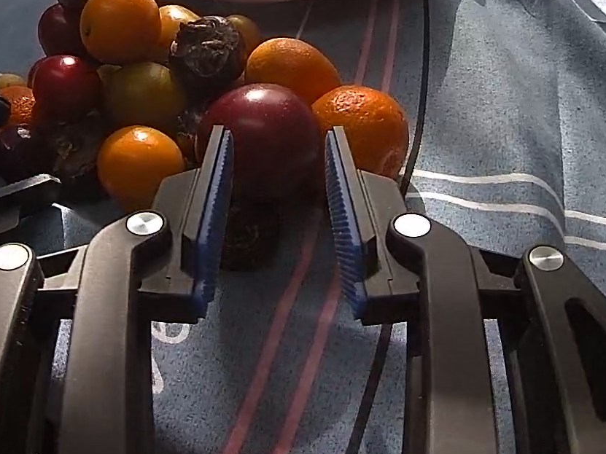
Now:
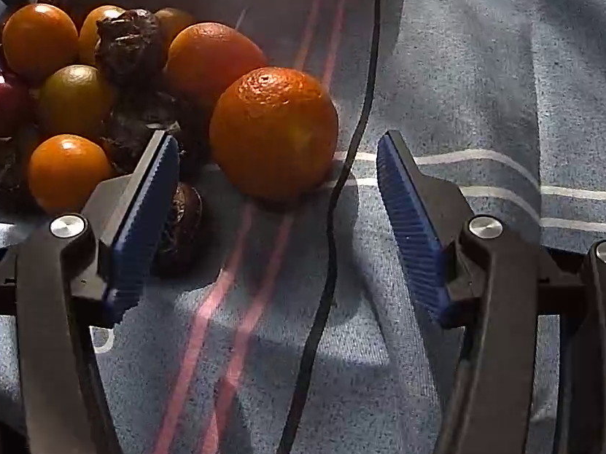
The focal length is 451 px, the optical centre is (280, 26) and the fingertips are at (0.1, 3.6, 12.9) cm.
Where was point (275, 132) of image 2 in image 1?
[365, 146]
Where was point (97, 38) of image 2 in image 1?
[173, 39]
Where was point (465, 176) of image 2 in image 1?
[510, 195]
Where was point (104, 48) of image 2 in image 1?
[183, 50]
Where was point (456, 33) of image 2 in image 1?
[502, 74]
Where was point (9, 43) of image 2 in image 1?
[88, 29]
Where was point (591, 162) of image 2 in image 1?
[604, 193]
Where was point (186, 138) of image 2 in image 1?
[260, 141]
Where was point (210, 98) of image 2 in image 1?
[297, 108]
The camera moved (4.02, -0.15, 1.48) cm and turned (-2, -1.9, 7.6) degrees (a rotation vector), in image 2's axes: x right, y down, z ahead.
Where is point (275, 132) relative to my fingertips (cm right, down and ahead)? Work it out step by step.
Same point in image 1: (365, 146)
Lens distortion: small
Corrected for the turn = (365, 146) rotated by (2, 1.9, -7.6) degrees = (394, 117)
Disparity in x = 394 - 275 = 119 px
Pixels from centre = 394 - 280 = 114 px
Depth = (focal length * move right - pixels from centre * move ahead) / disparity = (451 * 4.02 - 114 * 1.48) / 119 = (1813.02 - 168.72) / 119 = 1644.3 / 119 = 13.8 cm
Right of the camera = (x - centre x) * depth / focal length = (275 - 280) * 13.8 / 451 = -0.2 cm
Down from the camera = (y - centre y) * depth / focal length = (132 - 26) * 13.8 / 451 = 3.2 cm
From the fingertips = (right, down, depth) - fingertips = (-0.2, 3.2, 13.8) - (0.1, 3.6, 12.9) = (-0.3, -0.4, 0.9) cm
Between the fingers? maybe
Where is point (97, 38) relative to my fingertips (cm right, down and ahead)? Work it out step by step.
Same point in image 1: (173, 39)
Lens distortion: too large to triangulate
Estimated depth ≈ 20.5 cm
Right of the camera ≈ -8.8 cm
Down from the camera ≈ 0.6 cm
From the fingertips = (right, down, depth) - fingertips = (-8.8, 0.6, 20.5) - (0.1, 3.6, 12.9) = (-8.9, -3.0, 7.6) cm
Between the fingers? no
